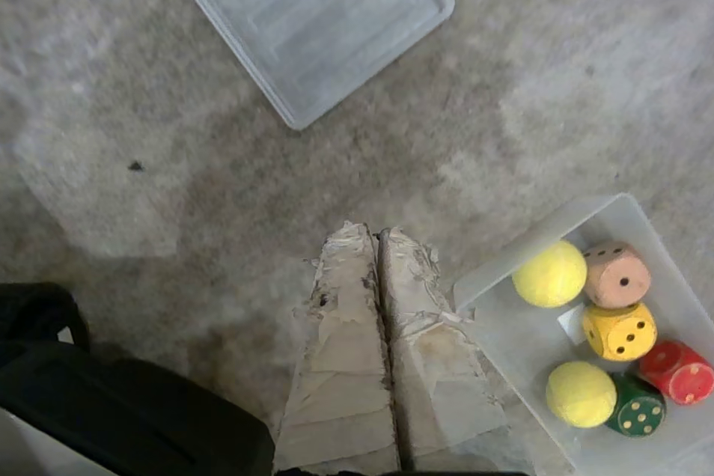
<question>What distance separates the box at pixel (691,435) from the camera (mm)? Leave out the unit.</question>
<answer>460</answer>
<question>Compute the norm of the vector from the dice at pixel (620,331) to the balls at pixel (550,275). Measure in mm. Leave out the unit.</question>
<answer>93</answer>
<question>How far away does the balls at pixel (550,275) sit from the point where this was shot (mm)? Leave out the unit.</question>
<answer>424</answer>
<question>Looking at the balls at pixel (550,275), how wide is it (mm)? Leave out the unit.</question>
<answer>62</answer>
